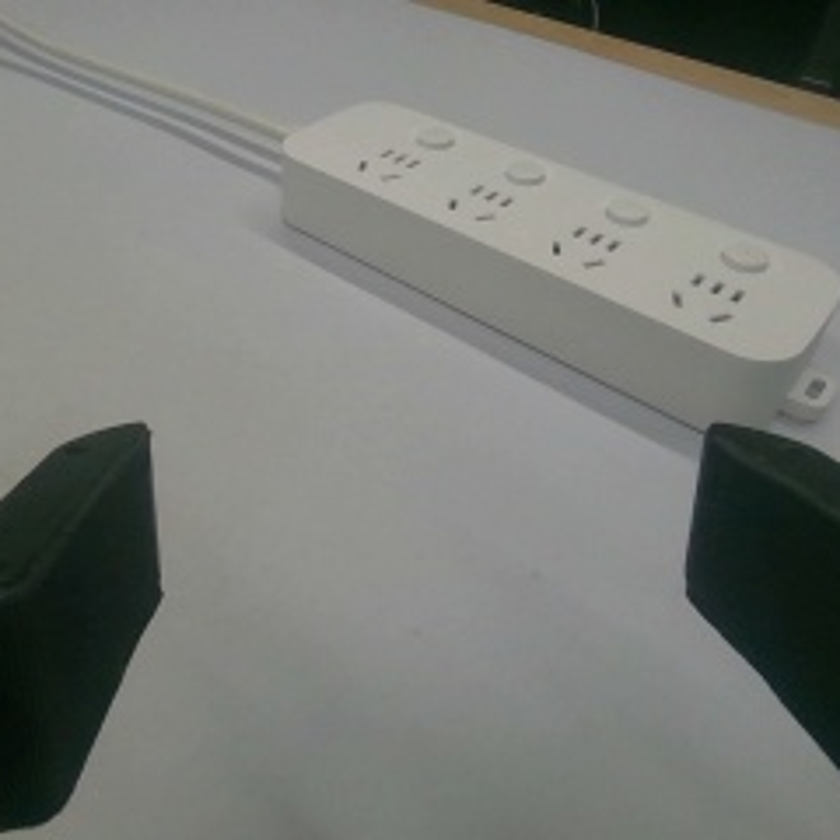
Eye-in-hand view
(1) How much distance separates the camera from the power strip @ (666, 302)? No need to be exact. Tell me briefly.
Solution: The camera sees the power strip @ (666, 302) at a depth of 23 cm.
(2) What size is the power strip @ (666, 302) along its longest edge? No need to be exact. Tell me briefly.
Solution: The longest visible dimension of the power strip @ (666, 302) is 19 cm.
